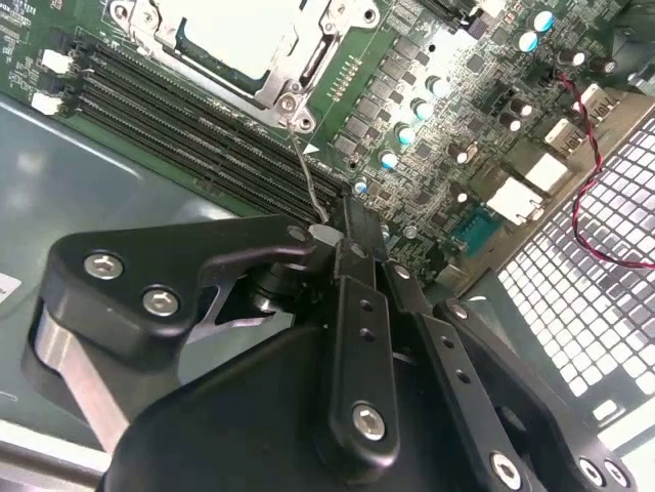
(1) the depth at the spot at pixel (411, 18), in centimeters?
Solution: 18.3 centimeters
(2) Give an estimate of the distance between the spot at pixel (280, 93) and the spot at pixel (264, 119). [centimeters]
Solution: 1.6 centimeters
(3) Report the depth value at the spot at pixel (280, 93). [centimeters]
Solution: 19.4 centimeters
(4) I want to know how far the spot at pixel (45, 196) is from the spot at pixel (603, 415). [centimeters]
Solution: 26.6 centimeters
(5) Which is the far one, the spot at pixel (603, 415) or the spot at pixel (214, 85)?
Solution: The spot at pixel (214, 85)
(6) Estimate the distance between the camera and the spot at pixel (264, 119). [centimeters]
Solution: 20.3 centimeters
